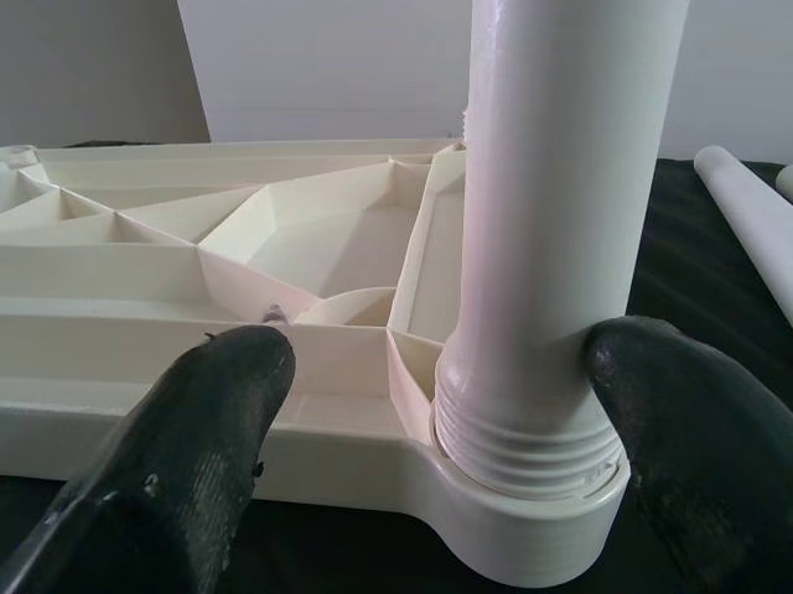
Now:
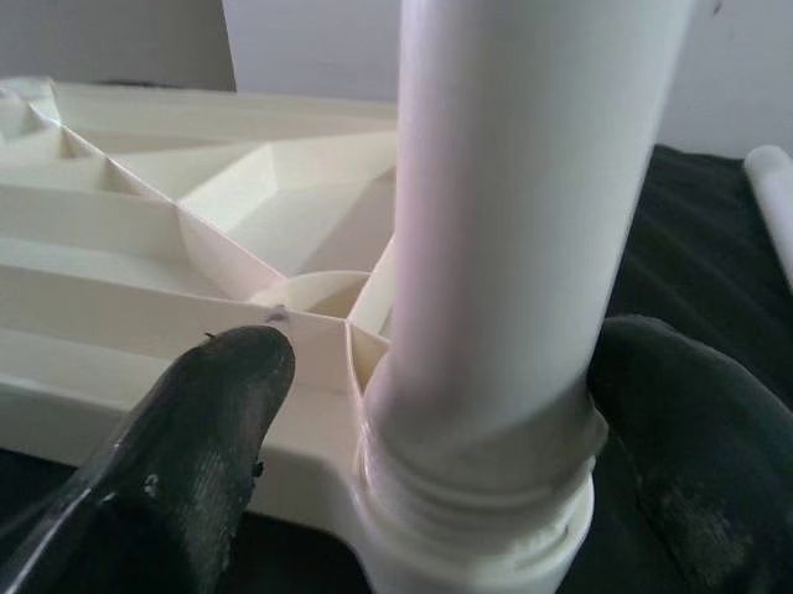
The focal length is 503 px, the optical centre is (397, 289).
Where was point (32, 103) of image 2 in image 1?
[24, 170]
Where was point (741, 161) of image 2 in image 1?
[692, 161]
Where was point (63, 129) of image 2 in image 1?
[62, 191]
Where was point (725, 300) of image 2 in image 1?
[704, 281]
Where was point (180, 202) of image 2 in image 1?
[200, 244]
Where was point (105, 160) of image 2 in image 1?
[114, 215]
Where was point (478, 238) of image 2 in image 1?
[561, 212]
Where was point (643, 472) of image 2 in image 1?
on the gripper
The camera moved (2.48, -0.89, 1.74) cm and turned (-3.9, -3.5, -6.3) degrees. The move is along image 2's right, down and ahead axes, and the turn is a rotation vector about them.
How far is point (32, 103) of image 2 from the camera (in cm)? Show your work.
Match in image 1: (24, 170)
Lens distortion: small
Corrected for the turn = (24, 170) rotated by (3.9, 3.5, 6.3) degrees = (79, 101)
Parallax in x = 79 - 32 = 47 px
Pixels from centre = 79 - 397 = -318 px
Depth = (focal length * move right - pixels from centre * move ahead) / parallax = (503 * 2.48 - (-318) * 1.74) / 47 = (1247.44 - (-553.32)) / 47 = 1800.76 / 47 = 38.3 cm
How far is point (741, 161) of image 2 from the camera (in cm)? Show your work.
Match in image 1: (692, 161)
Lens distortion: small
Corrected for the turn = (692, 161) rotated by (3.9, 3.5, 6.3) degrees = (756, 155)
Parallax in x = 756 - 741 = 15 px
Pixels from centre = 756 - 397 = 359 px
Depth = (focal length * move right - pixels from centre * move ahead) / parallax = (503 * 2.48 - 359 * 1.74) / 15 = (1247.44 - 624.66) / 15 = 622.78 / 15 = 41.5 cm
